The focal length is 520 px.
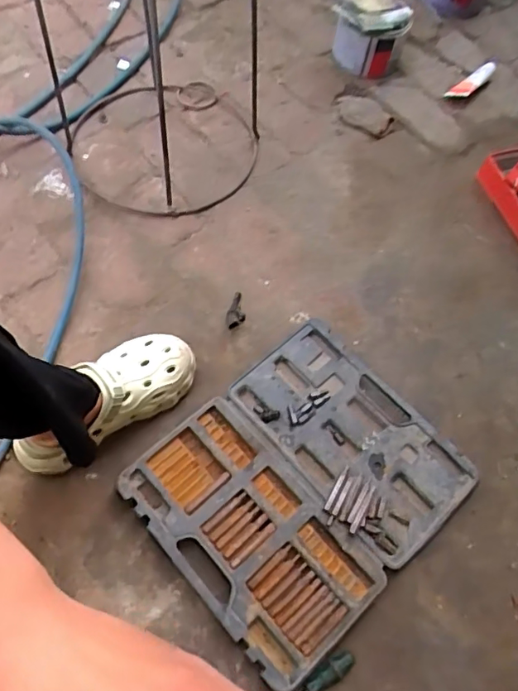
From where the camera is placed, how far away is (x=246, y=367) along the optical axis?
0.797 meters

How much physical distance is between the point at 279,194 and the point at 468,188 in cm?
36.3

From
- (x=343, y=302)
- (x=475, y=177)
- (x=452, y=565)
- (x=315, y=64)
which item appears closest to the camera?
(x=452, y=565)

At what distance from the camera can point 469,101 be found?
1127 millimetres

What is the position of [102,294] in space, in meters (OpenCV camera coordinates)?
(-0.260, -0.085, 0.854)

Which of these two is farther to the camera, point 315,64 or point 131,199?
point 315,64

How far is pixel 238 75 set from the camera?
1130 mm

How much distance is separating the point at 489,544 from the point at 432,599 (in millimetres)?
110

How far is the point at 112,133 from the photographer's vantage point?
3.395ft

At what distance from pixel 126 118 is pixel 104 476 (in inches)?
29.15

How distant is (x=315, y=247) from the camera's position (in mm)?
919

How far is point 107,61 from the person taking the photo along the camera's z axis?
3.611 ft

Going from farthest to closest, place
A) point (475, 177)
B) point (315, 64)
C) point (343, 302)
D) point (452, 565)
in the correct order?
point (315, 64), point (475, 177), point (343, 302), point (452, 565)

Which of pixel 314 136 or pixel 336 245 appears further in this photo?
pixel 314 136

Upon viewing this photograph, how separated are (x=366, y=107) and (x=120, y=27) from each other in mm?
566

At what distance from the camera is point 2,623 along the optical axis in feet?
0.623

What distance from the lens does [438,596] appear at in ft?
2.233

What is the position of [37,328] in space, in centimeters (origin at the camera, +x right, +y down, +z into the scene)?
(-34.4, -2.5, 79.6)

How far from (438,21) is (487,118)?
0.315 meters

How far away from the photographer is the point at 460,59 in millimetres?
1177

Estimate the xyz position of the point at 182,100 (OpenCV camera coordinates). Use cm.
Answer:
(-15.9, -50.8, 107.8)

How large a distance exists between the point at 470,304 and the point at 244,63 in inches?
28.15

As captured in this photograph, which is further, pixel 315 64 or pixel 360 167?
pixel 315 64
